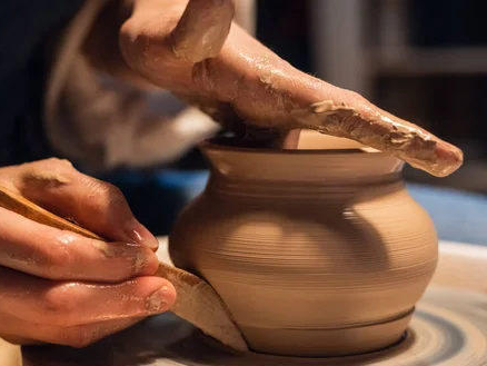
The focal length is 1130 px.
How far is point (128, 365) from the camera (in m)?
0.477
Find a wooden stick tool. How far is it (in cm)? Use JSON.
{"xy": [182, 280], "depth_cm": 47.2}
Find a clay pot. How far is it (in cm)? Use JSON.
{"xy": [308, 246], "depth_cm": 46.5}
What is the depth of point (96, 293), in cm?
45.0
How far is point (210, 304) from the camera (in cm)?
48.2
